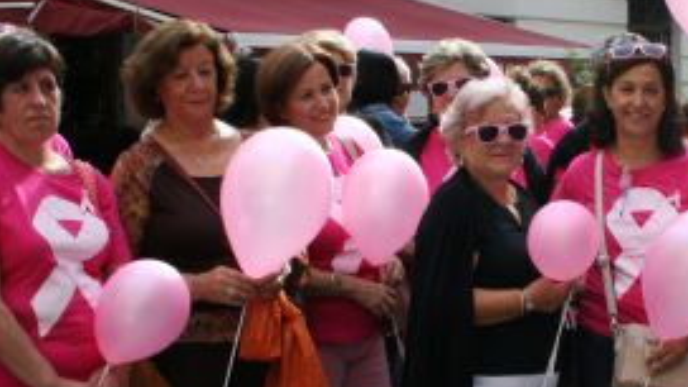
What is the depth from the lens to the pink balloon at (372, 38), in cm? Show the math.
Edges: (342, 30), (393, 40)
Real size parallel to the image plane ~ 28.1 cm
Apparent size = sqrt((393 - 342)**2 + (40 - 30)**2) = 52 px
Focal length ~ 1260 px
Distance = focal length * real size / apparent size = 1260 * 28.1 / 52 = 680.9 cm
